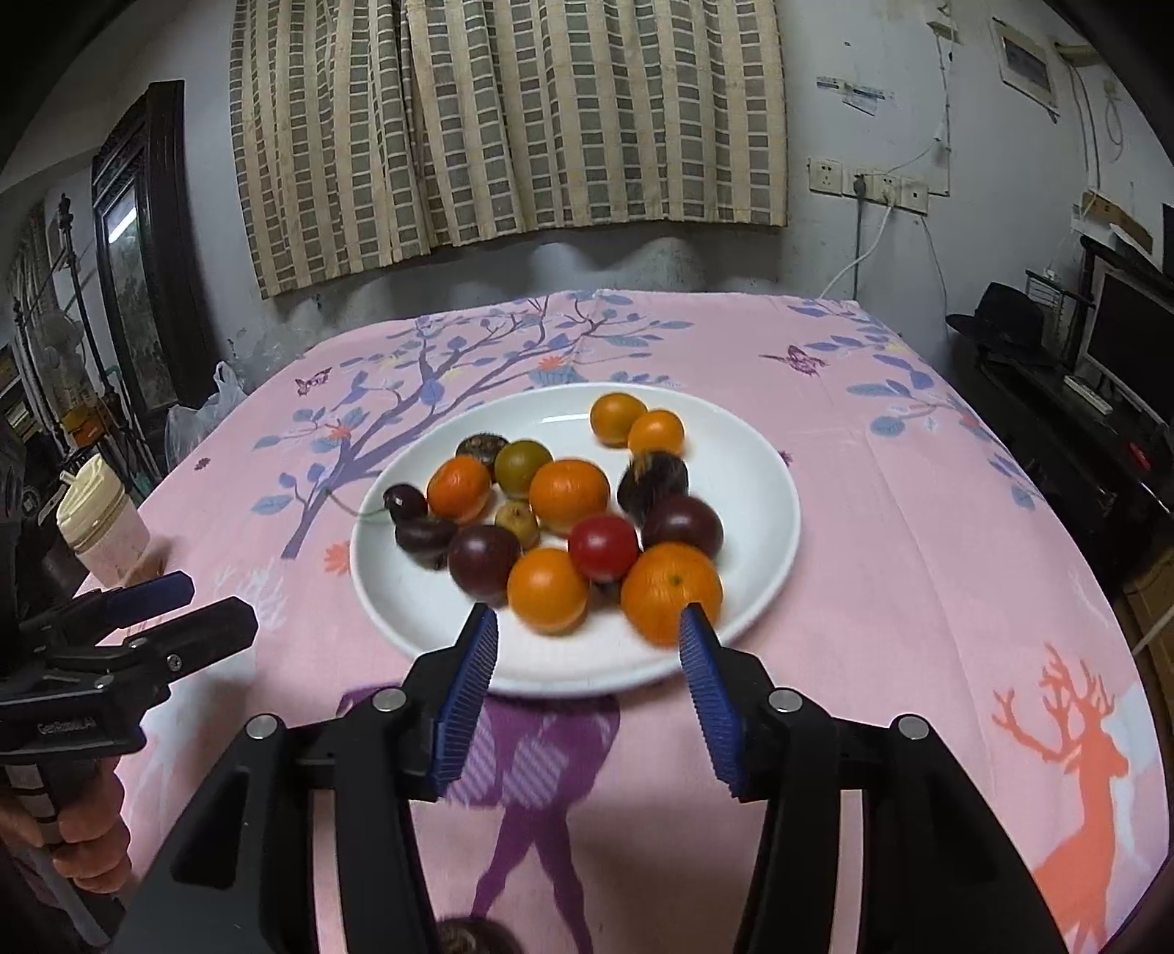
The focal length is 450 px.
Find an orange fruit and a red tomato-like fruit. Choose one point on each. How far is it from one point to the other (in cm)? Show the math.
Orange fruit: at (670, 577), depth ≈ 18.0 cm
Red tomato-like fruit: at (601, 544), depth ≈ 18.7 cm
Offset across the image ≈ 3.1 cm
Depth offset = 18.7 - 18.0 = 0.7 cm
Distance = √(offset across the image² + depth offset²) = √(3.1² + 0.7²) = 3.2 cm
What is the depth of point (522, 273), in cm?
101.1
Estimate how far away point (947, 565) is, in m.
0.20
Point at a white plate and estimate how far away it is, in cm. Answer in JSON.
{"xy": [739, 475], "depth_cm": 27.3}
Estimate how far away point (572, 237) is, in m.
0.94
